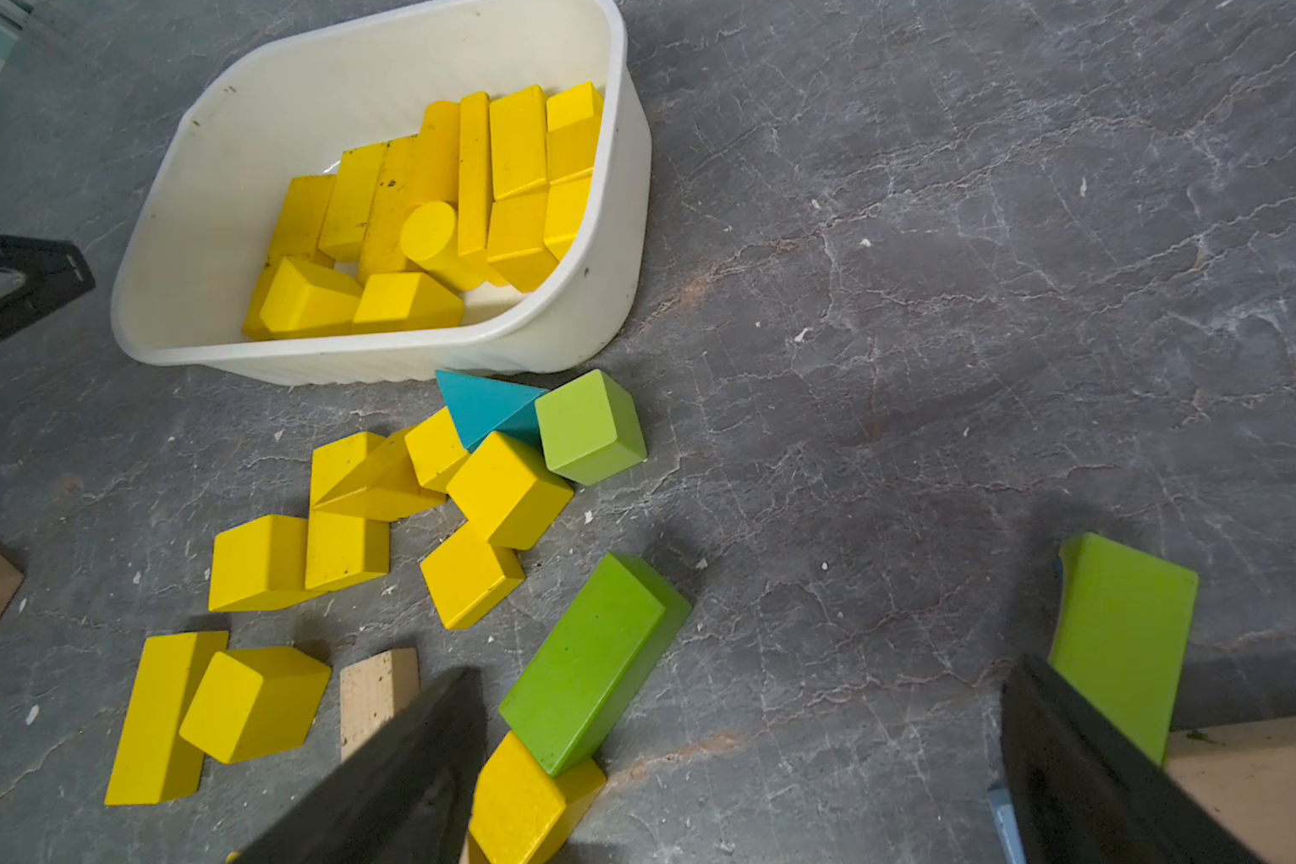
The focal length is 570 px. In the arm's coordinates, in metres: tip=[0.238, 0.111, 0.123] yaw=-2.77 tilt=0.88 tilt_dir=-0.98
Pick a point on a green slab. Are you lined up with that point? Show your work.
Green slab: pixel (570, 696)
Spot straight below the gripper: (820, 673)
Gap right in the image ≈ -0.081 m
Gap up in the image ≈ -0.007 m
Image right, in the arm's axes = (cos(yaw), sin(yaw)) = (cos(-2.77), sin(-2.77)) = (-0.932, -0.363)
Image up, in the arm's axes = (-sin(yaw), cos(yaw)) = (0.363, -0.932)
Move = gap right · image right + gap up · image up = -0.081 · (-0.932, -0.363) + (-0.007) · (0.363, -0.932) = (0.073, 0.036) m
New position = tip + move = (0.238, 0.111) + (0.073, 0.036) = (0.311, 0.147) m
Distance to move = √(0.073² + 0.036²) = 0.081 m
Lined up (within 0.02 m)? 0.081 ≥ 0.02, so no
